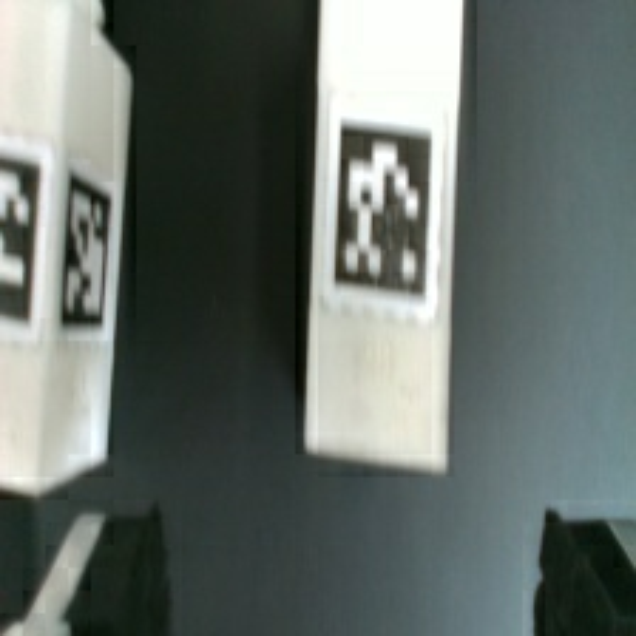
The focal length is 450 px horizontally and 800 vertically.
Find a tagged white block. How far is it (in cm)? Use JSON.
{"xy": [390, 75], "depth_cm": 9.7}
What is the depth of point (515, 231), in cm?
12.6
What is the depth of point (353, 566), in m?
0.126
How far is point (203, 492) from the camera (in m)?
0.127
